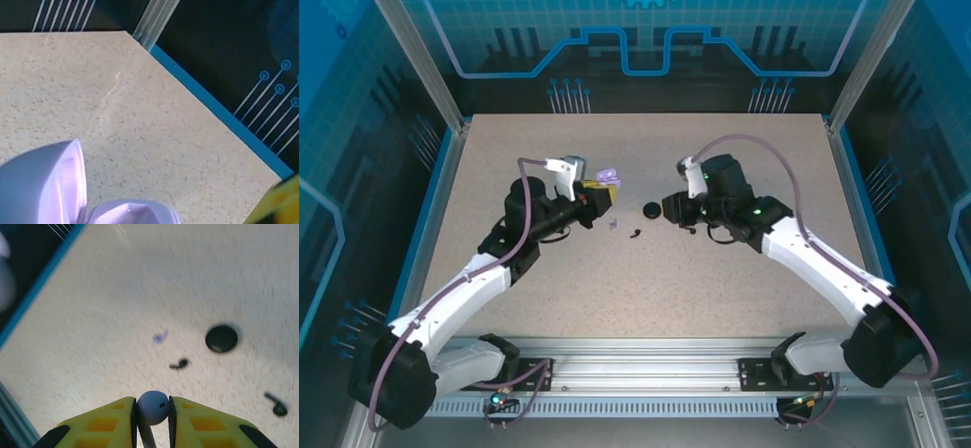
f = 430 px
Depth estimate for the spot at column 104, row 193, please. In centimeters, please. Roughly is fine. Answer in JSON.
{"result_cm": 50}
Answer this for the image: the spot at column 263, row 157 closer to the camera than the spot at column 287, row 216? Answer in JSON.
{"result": false}
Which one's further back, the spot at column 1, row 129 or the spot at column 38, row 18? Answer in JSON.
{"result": "spot at column 38, row 18"}
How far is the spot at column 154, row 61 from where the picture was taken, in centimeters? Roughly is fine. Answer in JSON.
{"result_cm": 85}
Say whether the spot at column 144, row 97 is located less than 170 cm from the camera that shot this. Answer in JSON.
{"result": true}
